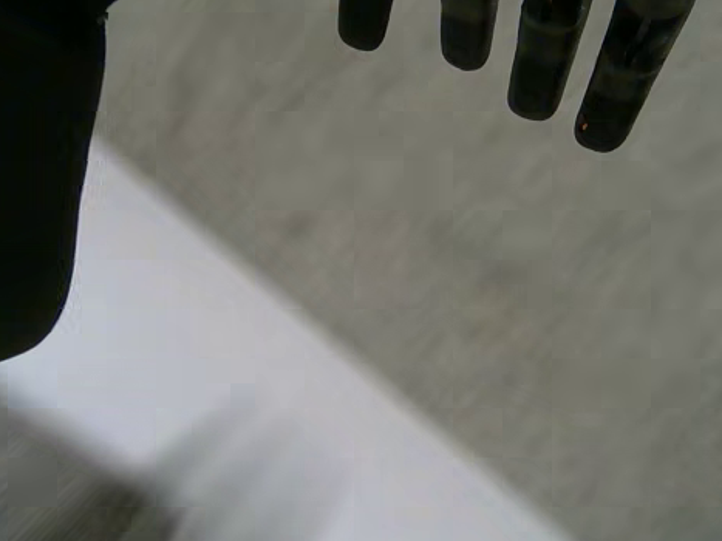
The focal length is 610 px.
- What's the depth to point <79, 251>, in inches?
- Point <79, 251> sits about 18.7 in away.
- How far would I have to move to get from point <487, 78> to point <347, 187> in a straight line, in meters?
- About 0.163 m.
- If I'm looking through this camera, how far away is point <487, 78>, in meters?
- About 0.551 m.
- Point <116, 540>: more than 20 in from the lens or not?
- No
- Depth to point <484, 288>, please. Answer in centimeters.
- The camera is 57.8 cm from point <484, 288>.
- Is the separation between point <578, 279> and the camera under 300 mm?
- No
